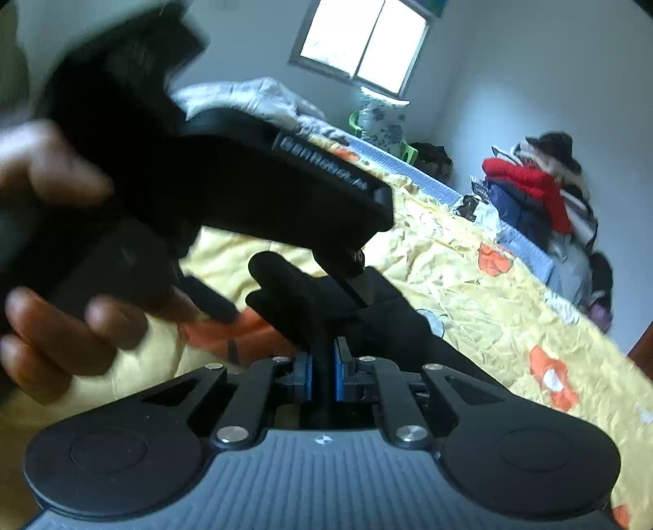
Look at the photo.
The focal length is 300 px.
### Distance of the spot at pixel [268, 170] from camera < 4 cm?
nope

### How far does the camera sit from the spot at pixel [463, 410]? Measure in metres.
0.061 m

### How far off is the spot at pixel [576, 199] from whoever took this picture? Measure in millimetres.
1368 mm

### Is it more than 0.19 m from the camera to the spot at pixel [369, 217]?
nope

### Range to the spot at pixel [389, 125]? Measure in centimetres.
204.1 cm

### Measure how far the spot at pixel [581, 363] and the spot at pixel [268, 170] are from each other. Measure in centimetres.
49.0 cm

